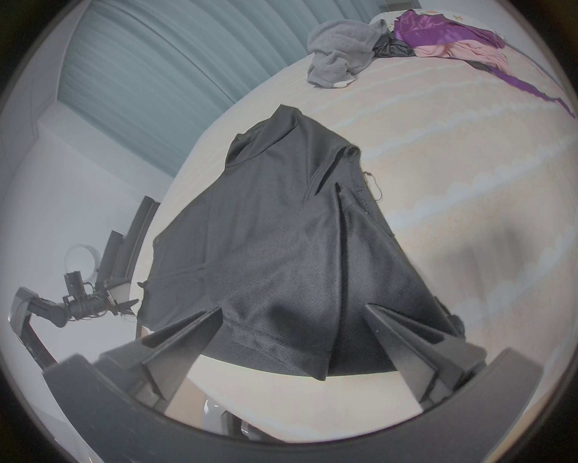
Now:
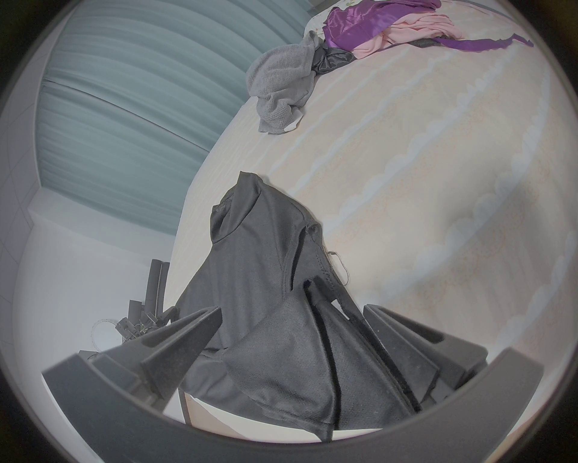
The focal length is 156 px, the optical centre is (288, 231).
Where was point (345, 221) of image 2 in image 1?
[384, 152]
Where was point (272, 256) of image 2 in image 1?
[298, 172]
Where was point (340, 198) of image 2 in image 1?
[382, 136]
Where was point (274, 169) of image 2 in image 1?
[315, 111]
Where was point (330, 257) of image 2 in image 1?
[365, 176]
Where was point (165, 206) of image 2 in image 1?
[174, 146]
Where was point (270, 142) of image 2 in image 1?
[315, 92]
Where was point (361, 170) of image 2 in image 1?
[405, 122]
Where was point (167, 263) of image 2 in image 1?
[158, 203]
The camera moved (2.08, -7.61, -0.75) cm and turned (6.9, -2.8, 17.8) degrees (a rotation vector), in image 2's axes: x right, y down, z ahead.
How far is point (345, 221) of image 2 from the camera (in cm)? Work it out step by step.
Match in image 1: (384, 152)
Lens distortion: too large to triangulate
Depth by eye ~ 13.8 cm
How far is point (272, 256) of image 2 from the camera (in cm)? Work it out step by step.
Match in image 1: (298, 172)
Lens distortion: small
Corrected for the turn = (298, 172) rotated by (-6.9, 2.8, -17.8) degrees = (290, 191)
Disparity in y = 191 - 256 = -65 px
Pixels from centre = 191 - 231 = -40 px
Depth = (focal length * move down - pixels from centre * move ahead) / disparity = (156 * (-7.61) - (-40) * (-0.75)) / (-65) = (-1187.16 - 30) / (-65) = -1217.16 / (-65) = 18.7 cm
